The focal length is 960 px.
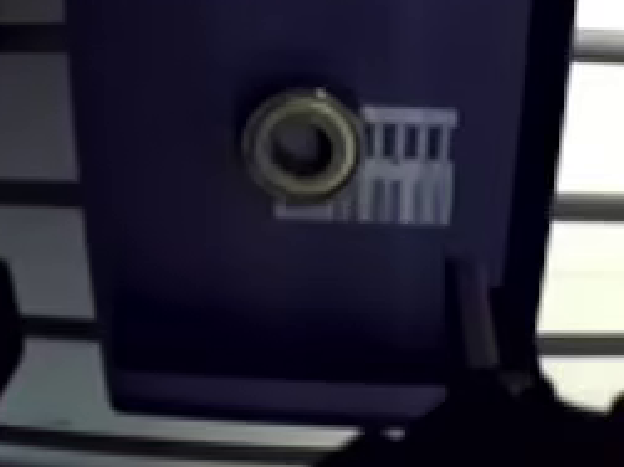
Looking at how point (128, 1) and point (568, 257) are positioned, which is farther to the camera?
point (568, 257)

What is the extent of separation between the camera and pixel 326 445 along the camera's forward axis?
0.329m

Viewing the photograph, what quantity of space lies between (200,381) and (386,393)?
55 mm

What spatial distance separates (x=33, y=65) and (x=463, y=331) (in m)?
0.176

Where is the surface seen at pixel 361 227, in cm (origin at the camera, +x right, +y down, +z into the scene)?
(1.4, -0.2, 27.6)

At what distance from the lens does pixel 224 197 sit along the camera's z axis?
0.275 meters

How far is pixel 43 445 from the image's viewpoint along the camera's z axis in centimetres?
34.2

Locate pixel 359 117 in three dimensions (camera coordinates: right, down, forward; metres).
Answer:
(0.013, -0.031, 0.256)

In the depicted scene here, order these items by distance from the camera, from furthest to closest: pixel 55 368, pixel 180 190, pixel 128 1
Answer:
pixel 55 368 > pixel 180 190 > pixel 128 1

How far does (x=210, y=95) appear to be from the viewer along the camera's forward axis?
261 millimetres

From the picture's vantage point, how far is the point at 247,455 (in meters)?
0.336

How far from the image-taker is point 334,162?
0.255 metres

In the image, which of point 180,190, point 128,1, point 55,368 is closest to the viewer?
point 128,1

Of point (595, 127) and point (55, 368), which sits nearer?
point (595, 127)

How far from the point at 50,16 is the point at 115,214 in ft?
0.202

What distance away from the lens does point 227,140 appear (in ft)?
0.876

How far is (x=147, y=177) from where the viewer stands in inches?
10.80

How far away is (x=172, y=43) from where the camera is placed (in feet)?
0.836

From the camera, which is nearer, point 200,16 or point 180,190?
point 200,16

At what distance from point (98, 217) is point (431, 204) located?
0.096m

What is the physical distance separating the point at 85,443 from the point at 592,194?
199 millimetres

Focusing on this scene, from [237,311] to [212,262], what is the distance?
0.72 inches

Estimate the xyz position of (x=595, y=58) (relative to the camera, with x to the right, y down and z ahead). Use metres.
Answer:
(0.079, -0.049, 0.255)
